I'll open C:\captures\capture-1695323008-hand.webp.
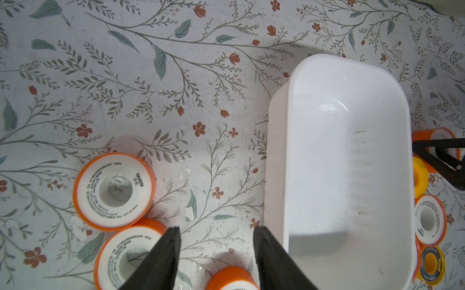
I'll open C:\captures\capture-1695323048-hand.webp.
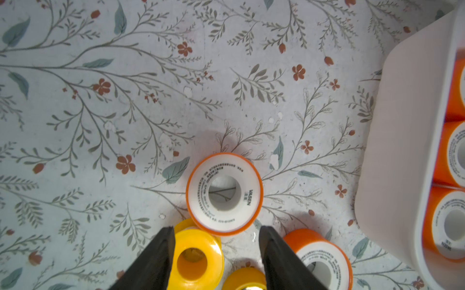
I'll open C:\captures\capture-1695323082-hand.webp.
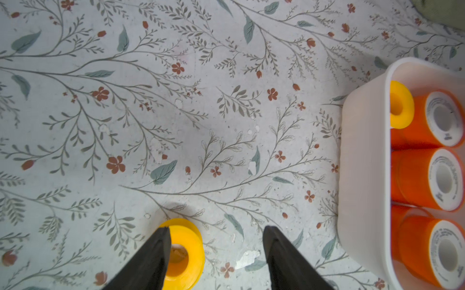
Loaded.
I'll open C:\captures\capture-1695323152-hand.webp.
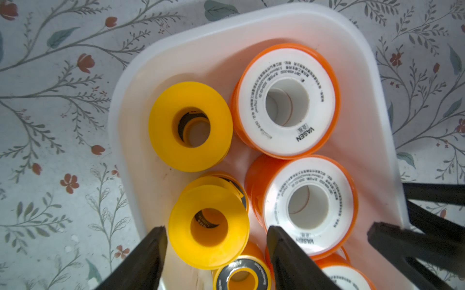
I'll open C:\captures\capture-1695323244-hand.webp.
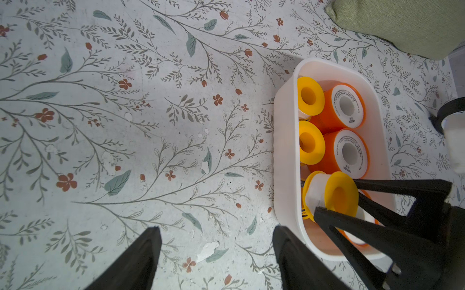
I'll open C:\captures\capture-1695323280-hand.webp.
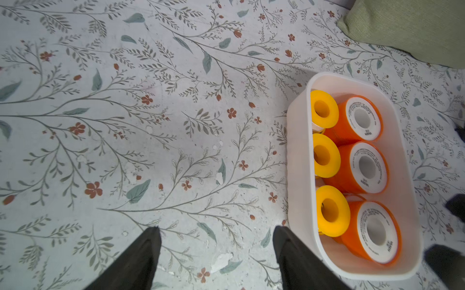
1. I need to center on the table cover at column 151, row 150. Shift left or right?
I'd say left.
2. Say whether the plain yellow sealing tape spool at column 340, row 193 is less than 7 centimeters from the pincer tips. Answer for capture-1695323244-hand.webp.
no
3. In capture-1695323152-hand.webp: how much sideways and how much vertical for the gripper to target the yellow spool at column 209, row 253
Jog 0.8 centimeters to the left and 2.1 centimeters down.
